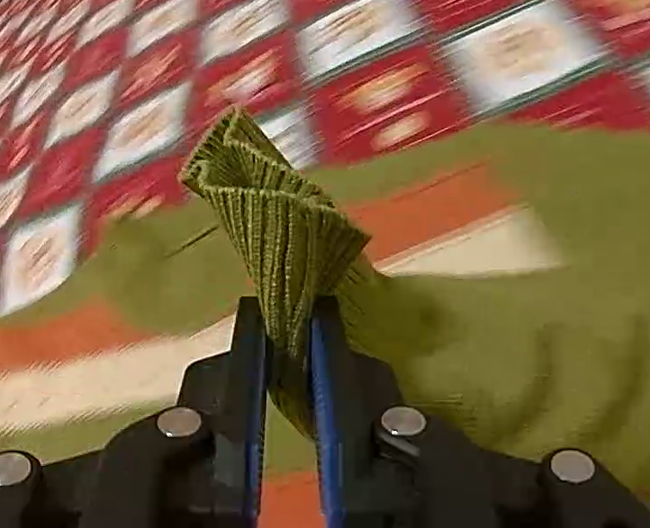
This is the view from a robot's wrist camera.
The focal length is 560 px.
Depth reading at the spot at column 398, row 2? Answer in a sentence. Its depth is about 15.3 inches.
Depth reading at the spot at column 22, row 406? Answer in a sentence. Its depth is about 11.8 inches.
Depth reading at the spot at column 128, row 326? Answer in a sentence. Its depth is about 12.3 inches.
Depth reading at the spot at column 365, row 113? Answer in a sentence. Its depth is about 13.3 inches.
